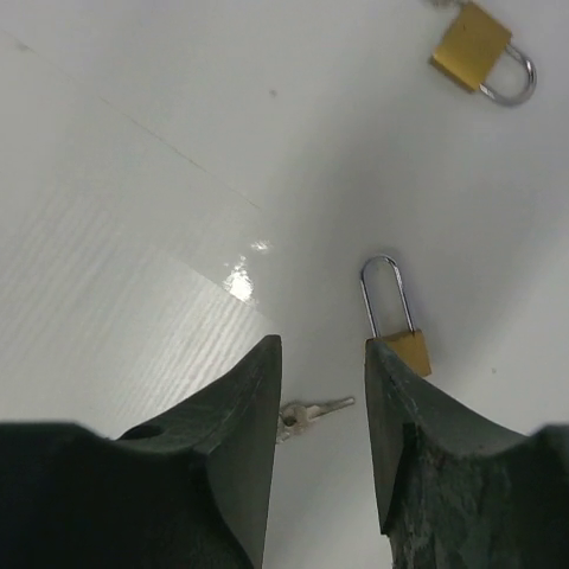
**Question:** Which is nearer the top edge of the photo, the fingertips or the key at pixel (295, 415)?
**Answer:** The fingertips are closer to the top edge than the key at pixel (295, 415).

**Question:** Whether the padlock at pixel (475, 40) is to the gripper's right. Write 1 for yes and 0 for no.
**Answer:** 1

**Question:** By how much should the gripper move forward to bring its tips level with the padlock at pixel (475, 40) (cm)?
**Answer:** Approximately 17.7cm.

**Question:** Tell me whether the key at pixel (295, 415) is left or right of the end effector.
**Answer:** That's left.

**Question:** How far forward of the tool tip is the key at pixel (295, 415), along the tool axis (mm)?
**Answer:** Close to 35mm.

